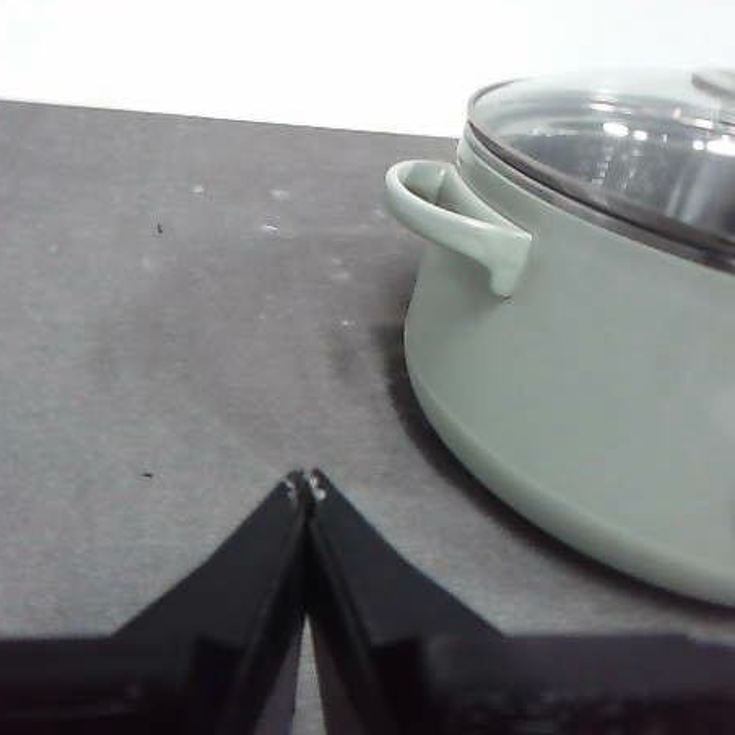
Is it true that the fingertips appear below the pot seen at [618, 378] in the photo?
yes
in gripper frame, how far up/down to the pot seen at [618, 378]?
down by 0.022 m
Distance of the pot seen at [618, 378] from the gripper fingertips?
approx. 0.150 m
